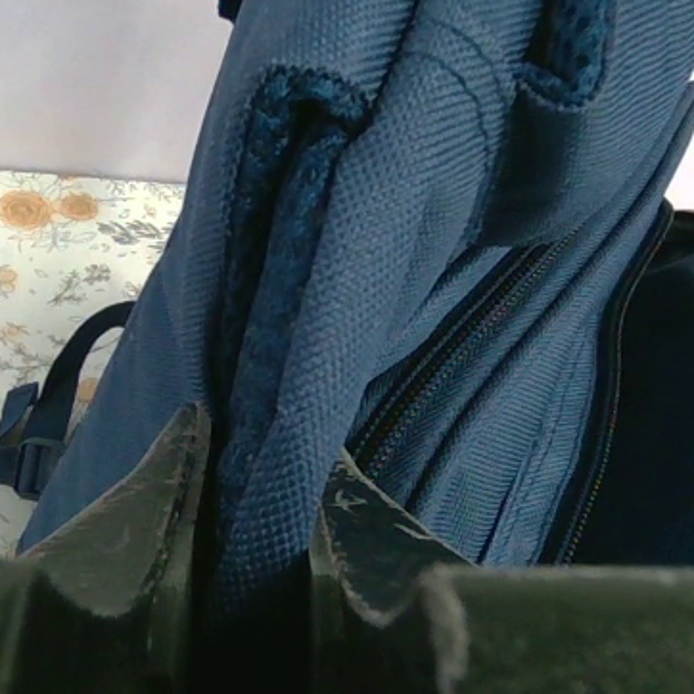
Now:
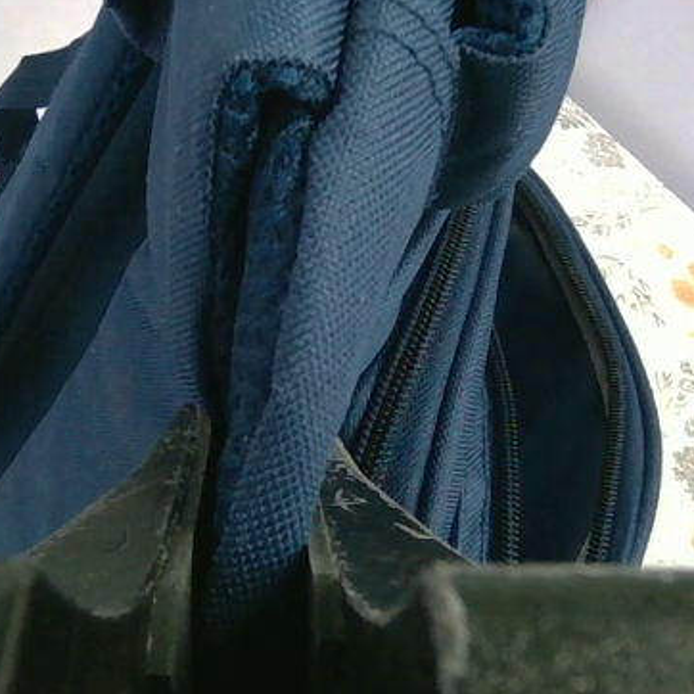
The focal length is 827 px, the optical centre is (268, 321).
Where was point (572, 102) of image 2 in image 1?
out of view
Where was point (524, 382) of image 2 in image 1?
out of view
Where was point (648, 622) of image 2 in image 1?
on the gripper
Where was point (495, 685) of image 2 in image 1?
on the gripper
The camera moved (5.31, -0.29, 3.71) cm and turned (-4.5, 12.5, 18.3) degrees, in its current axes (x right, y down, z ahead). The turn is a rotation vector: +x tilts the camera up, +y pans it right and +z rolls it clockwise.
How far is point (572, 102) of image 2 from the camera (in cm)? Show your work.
Match in image 1: out of view, so can't triangulate
Estimated depth ≈ 93.4 cm
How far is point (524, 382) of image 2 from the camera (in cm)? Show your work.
Match in image 1: out of view, so can't triangulate
Estimated depth ≈ 25.1 cm
